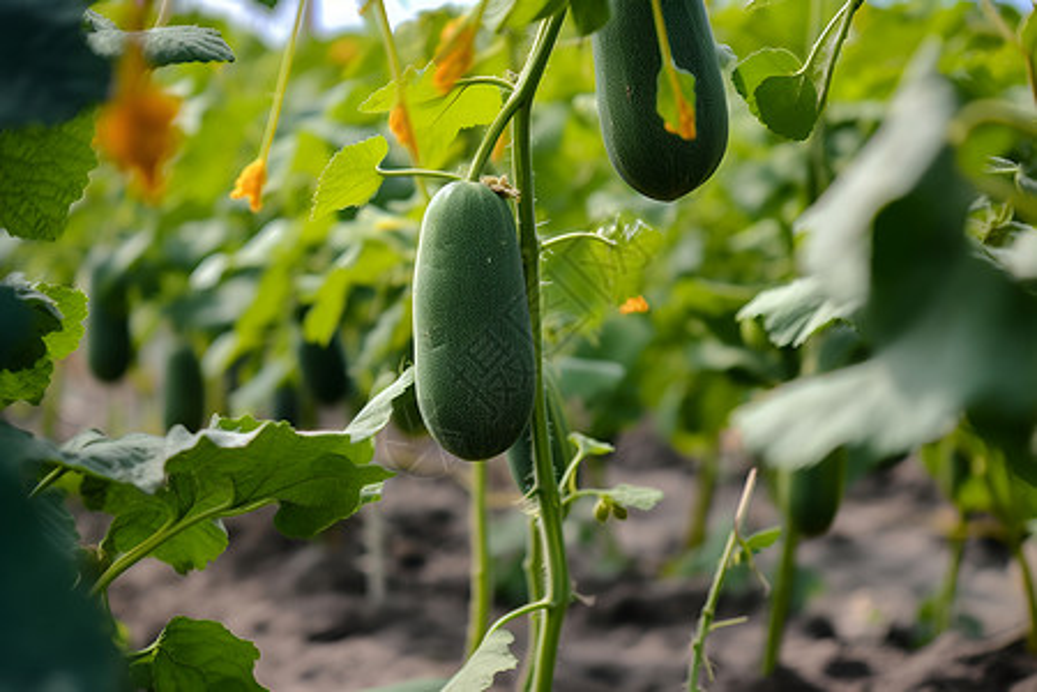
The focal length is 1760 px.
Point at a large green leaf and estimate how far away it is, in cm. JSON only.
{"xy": [213, 483], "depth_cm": 100.8}
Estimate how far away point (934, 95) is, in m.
0.731
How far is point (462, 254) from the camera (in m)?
0.969
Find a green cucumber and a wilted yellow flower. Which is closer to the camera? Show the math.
Green cucumber: at (471, 324), depth ≈ 95.9 cm
Wilted yellow flower: at (139, 123), depth ≈ 80.1 cm
Depths: 80.1 < 95.9
Closer: wilted yellow flower
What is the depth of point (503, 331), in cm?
96.1
